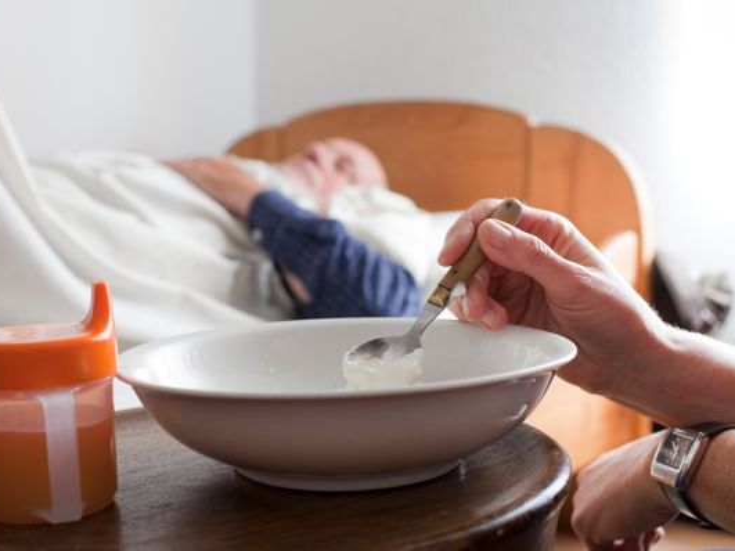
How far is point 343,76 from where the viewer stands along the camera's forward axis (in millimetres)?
2249

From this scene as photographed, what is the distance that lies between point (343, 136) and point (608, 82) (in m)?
0.58

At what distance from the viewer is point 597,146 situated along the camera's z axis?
1.70 m

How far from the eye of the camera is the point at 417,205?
2.01 meters

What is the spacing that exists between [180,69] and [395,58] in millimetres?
487

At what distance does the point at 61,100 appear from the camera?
1.85 metres

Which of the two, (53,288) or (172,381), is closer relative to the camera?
(172,381)

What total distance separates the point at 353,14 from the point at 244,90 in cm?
36

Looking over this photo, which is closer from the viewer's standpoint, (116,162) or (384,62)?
(116,162)

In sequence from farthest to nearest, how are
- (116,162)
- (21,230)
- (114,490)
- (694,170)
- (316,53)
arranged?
(316,53) → (694,170) → (116,162) → (21,230) → (114,490)

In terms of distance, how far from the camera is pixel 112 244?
1214 mm

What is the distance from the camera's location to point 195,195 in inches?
55.3

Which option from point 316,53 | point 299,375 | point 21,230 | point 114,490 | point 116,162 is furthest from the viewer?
point 316,53

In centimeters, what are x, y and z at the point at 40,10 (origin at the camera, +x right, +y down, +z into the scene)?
(-60, -49, 177)

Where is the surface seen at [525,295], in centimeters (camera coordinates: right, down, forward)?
(12, 2, 74)

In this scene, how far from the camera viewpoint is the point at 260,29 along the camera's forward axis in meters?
2.37

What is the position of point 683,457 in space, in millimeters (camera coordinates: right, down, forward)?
(202, 117, 613)

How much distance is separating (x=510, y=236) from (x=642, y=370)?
212mm

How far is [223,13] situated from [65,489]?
1.98 metres

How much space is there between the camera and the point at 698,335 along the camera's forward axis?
0.80m

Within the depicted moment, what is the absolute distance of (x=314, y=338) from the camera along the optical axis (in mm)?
640

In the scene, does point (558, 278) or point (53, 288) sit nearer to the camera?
point (558, 278)

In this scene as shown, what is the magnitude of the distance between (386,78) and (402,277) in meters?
0.98
